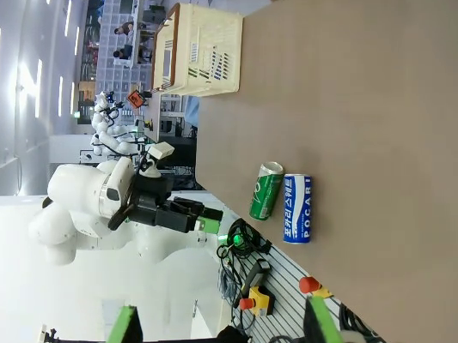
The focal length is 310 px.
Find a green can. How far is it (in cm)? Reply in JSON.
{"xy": [271, 172], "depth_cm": 65.7}
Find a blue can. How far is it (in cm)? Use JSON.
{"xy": [296, 183], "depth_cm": 56.3}
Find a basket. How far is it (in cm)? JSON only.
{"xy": [197, 39], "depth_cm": 78.4}
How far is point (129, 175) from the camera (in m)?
0.529
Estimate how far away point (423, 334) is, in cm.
32.3
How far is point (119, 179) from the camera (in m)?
0.503
